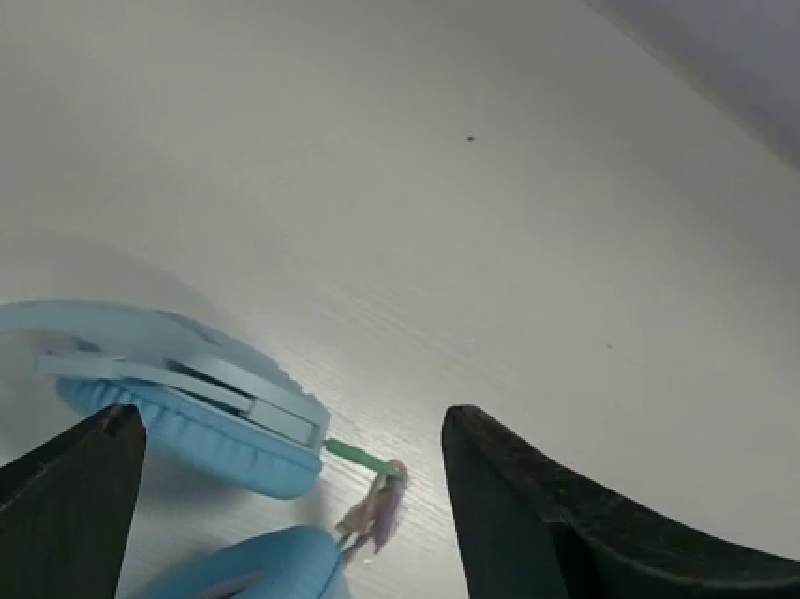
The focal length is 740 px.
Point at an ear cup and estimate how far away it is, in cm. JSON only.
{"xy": [210, 440], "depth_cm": 27.0}
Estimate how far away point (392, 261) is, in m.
0.428
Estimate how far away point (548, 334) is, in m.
0.463
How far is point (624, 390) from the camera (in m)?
0.479
